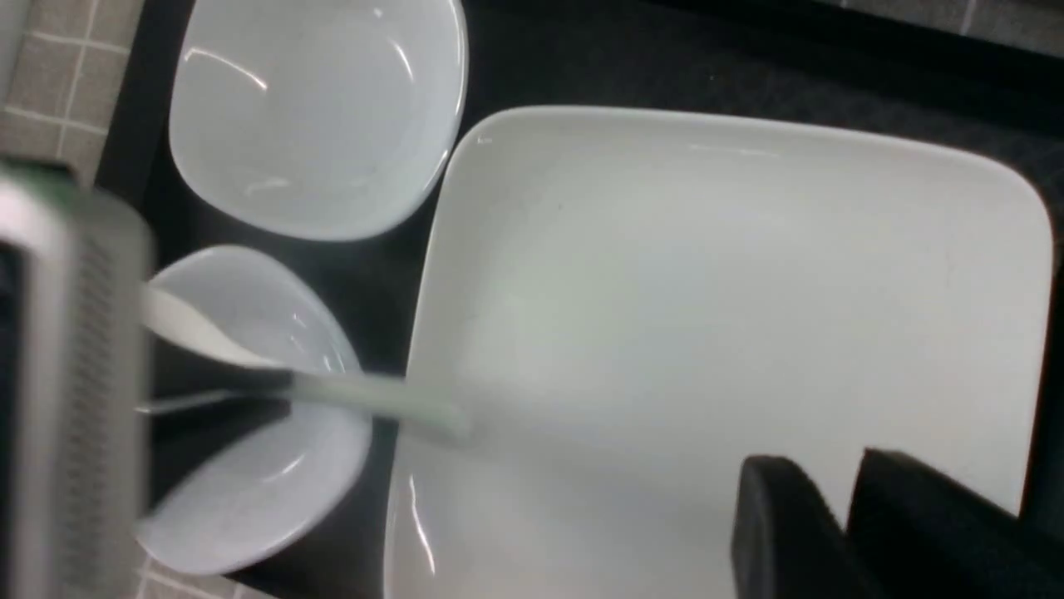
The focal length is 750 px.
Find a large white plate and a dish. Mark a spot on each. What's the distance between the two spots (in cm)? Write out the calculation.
Large white plate: pixel (726, 288), depth ~ 31.0 cm
Dish: pixel (319, 84), depth ~ 33.7 cm
Gap in the image plane ~ 19.7 cm
Depth gap = 33.7 - 31.0 = 2.7 cm
Distance = sqrt(gap in the image plane**2 + depth gap**2) = sqrt(19.7**2 + 2.7**2) = 19.9 cm
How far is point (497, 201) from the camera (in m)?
0.32
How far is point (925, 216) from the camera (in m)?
0.30
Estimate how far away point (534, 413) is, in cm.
32.4
